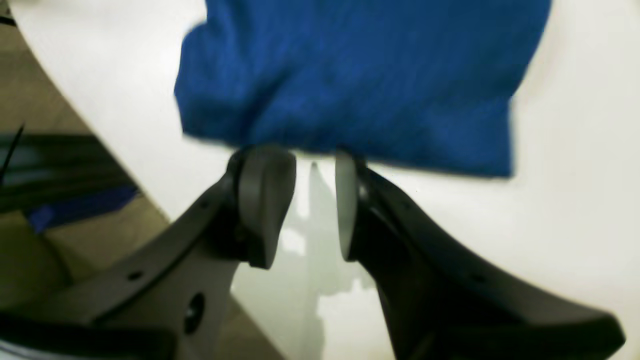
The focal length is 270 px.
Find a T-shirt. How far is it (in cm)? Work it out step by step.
Pixel: (360, 75)
Edge pixels: (182, 47), (516, 88)
Apparent size = √((516 - 182)² + (88 - 47)²) = 337 px
Physical size ≈ 21.5 cm
Depth = focal length · physical size / apparent size = 270 · 21.5 / 337 = 17.2 cm
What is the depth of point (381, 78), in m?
0.173
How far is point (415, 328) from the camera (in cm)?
7.0
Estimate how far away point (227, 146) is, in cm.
19.2
